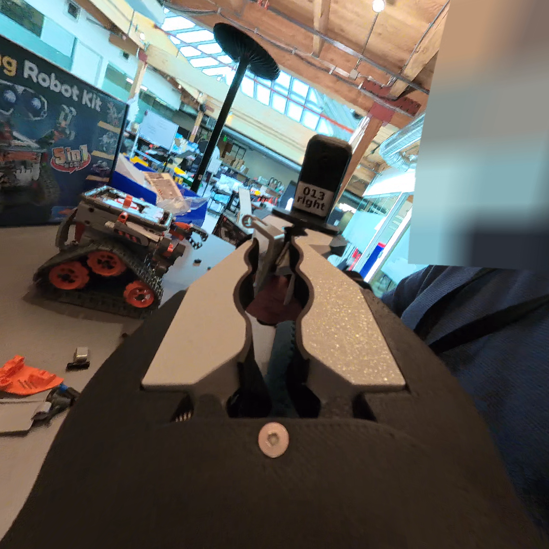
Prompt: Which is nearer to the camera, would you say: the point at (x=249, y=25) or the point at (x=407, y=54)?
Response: the point at (x=407, y=54)

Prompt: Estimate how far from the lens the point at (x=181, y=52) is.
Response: 4.704 metres

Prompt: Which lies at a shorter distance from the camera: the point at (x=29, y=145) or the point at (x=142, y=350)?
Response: the point at (x=142, y=350)

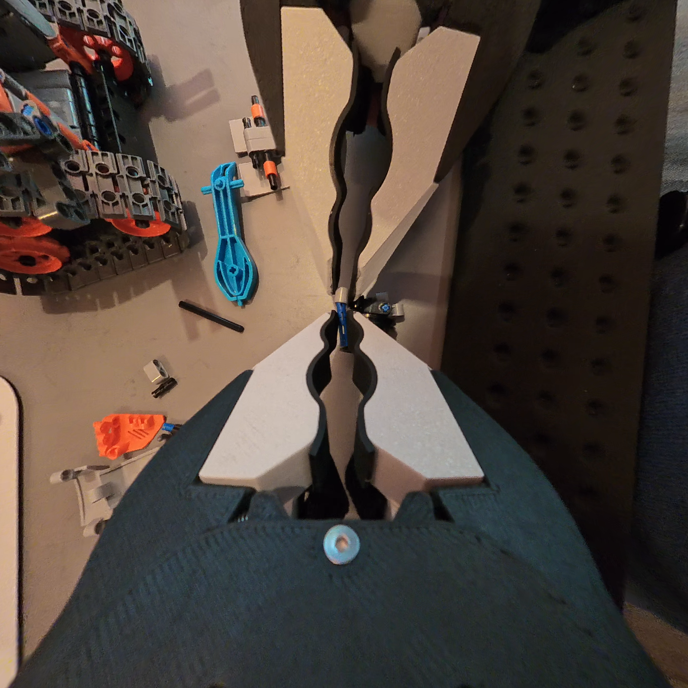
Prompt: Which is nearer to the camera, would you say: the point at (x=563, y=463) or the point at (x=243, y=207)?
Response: the point at (x=563, y=463)

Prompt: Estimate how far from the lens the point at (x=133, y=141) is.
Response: 0.182 metres

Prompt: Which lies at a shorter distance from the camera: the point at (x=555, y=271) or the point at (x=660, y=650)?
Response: the point at (x=555, y=271)

